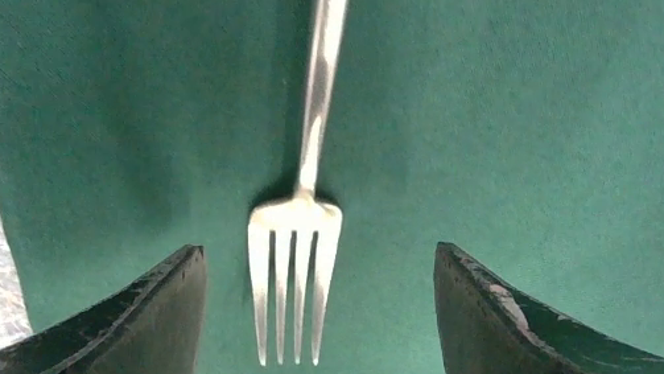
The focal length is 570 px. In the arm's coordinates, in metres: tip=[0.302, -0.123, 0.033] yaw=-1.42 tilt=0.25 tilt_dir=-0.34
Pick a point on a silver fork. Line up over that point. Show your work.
Silver fork: at (302, 217)
Going straight down, the gripper lands at: (311, 218)
Offset right in the picture ≈ -0.003 m
Offset up in the picture ≈ 0.001 m
Picture right, in the arm's axes = (cos(yaw), sin(yaw)) = (cos(-1.42), sin(-1.42)) = (0.150, -0.989)
Picture up, in the arm's axes = (-sin(yaw), cos(yaw)) = (0.989, 0.150)
Move = offset right × picture right + offset up × picture up = -0.003 × (0.150, -0.989) + 0.001 × (0.989, 0.150) = (0.001, 0.003) m
New position = tip + move = (0.302, -0.123) + (0.001, 0.003) = (0.303, -0.120) m
Distance to move = √(0.001² + 0.003²) = 0.003 m
Lined up before moving (within 0.02 m)? 0.003 < 0.02, so yes
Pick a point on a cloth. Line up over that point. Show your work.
Cloth: at (610, 49)
Going straight down, the gripper lands at: (311, 218)
Offset right in the picture ≈ 0.076 m
Offset up in the picture ≈ 0.046 m
Picture right, in the arm's axes = (cos(yaw), sin(yaw)) = (cos(-1.42), sin(-1.42)) = (0.150, -0.989)
Picture up, in the arm's axes = (-sin(yaw), cos(yaw)) = (0.989, 0.150)
Move = offset right × picture right + offset up × picture up = 0.076 × (0.150, -0.989) + 0.046 × (0.989, 0.150) = (0.057, -0.068) m
New position = tip + move = (0.302, -0.123) + (0.057, -0.068) = (0.359, -0.191) m
Distance to move = √(0.057² + (-0.068)²) = 0.089 m
Lined up before moving (within 0.02 m)? 0.089 ≥ 0.02, so no
